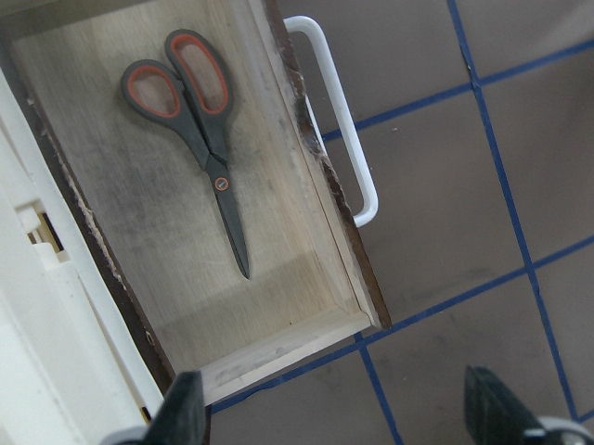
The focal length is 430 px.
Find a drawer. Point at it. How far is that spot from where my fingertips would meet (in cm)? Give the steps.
Where the fingertips would meet: pixel (330, 379), depth ≈ 16.0 cm
Drawer: pixel (136, 192), depth ≈ 33.6 cm
Ahead = object depth - fingertip depth = 33.6 - 16.0 = 17.6 cm
Right of the fingertips ≈ -13.8 cm
Down from the fingertips ≈ -8.3 cm
Straight-line distance = √(ahead² + right² + down²) = √(17.6² + (-13.8)² + (-8.3)²) = 23.9 cm
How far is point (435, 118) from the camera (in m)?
0.507
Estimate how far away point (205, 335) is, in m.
0.354
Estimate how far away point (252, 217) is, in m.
0.357
